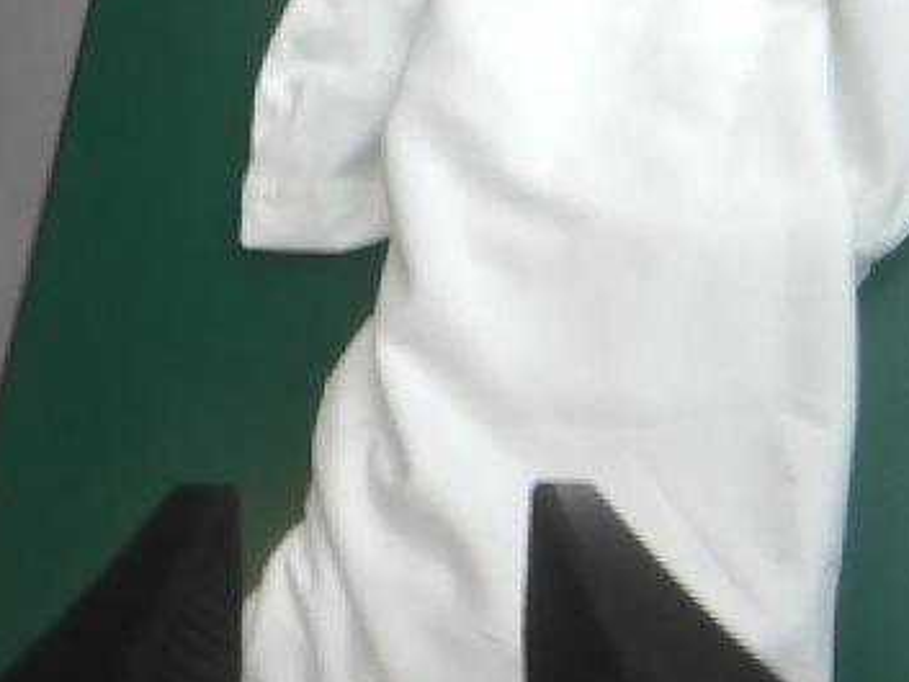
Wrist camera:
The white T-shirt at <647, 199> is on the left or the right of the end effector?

Right

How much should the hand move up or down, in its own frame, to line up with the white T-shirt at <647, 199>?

Down by 5.1 centimetres

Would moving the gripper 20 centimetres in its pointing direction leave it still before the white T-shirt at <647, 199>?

Yes

